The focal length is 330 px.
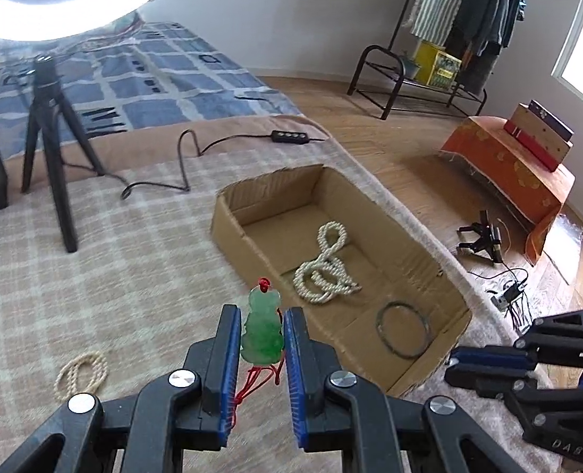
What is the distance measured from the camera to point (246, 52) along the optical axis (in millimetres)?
1581

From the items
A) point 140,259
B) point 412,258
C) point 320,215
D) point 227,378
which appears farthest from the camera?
point 320,215

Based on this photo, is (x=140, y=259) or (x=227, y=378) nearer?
(x=227, y=378)

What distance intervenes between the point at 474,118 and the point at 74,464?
1.876 m

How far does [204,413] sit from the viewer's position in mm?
70

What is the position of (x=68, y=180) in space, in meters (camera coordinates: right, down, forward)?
(-0.290, -0.074, 0.352)

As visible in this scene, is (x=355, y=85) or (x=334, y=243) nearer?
(x=334, y=243)

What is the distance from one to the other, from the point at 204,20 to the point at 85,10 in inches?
56.65

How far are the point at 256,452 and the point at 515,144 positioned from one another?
6.139 feet

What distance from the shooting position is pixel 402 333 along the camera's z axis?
331 millimetres

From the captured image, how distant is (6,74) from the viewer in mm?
548

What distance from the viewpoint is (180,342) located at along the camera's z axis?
265 millimetres

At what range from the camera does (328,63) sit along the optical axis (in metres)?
1.934

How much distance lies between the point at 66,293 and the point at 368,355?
0.988 feet

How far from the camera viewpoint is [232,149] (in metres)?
0.496

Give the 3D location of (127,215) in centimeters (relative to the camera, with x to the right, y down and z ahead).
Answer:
(-18.9, -2.5, 34.5)

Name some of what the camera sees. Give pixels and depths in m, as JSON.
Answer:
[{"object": "mottled green gourd-shaped pendant", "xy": [262, 332], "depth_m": 0.118}]

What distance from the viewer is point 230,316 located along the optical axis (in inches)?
4.26
